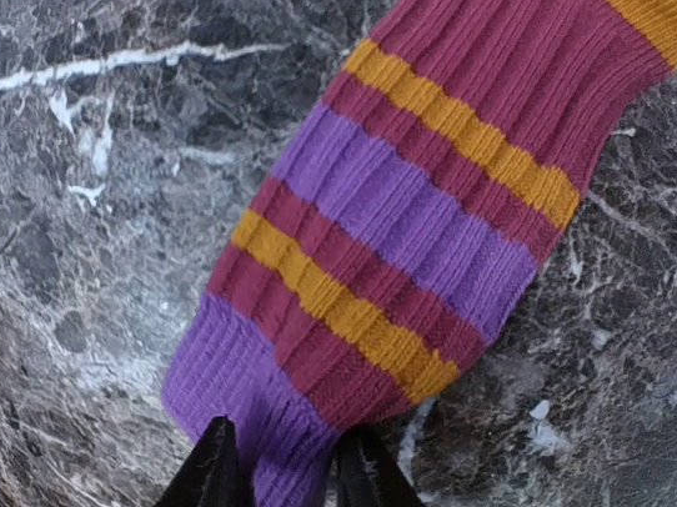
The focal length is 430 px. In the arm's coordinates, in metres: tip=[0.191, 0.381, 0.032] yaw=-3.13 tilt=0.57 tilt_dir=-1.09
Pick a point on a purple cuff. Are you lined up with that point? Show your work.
Purple cuff: at (224, 372)
Where the gripper would land: (292, 432)
Gap right in the picture: about -0.023 m
Gap up in the picture: about 0.011 m
Picture right, in the arm's axes = (cos(yaw), sin(yaw)) = (cos(-3.13), sin(-3.13)) = (-1.000, -0.012)
Picture up, in the arm's axes = (-sin(yaw), cos(yaw)) = (0.012, -1.000)
Move = gap right * picture right + gap up * picture up = -0.023 * (-1.000, -0.012) + 0.011 * (0.012, -1.000) = (0.023, -0.011) m
Target = tip + move = (0.191, 0.381) + (0.023, -0.011) = (0.214, 0.370) m
Distance to move = sqrt(0.023^2 + (-0.011)^2) = 0.025 m
Lined up (within 0.02 m)? 0.025 >= 0.02, so no
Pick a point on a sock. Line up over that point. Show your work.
Sock: at (385, 251)
Where the gripper would land: (292, 432)
Gap right in the picture: about 0.021 m
Gap up in the picture: about 0.045 m
Picture right, in the arm's axes = (cos(yaw), sin(yaw)) = (cos(-3.13), sin(-3.13)) = (-1.000, -0.012)
Picture up, in the arm's axes = (-sin(yaw), cos(yaw)) = (0.012, -1.000)
Move = gap right * picture right + gap up * picture up = 0.021 * (-1.000, -0.012) + 0.045 * (0.012, -1.000) = (-0.020, -0.045) m
Target = tip + move = (0.191, 0.381) + (-0.020, -0.045) = (0.171, 0.336) m
Distance to move = sqrt((-0.020)^2 + (-0.045)^2) = 0.049 m
Lined up already (within 0.02 m)? 0.049 >= 0.02, so no
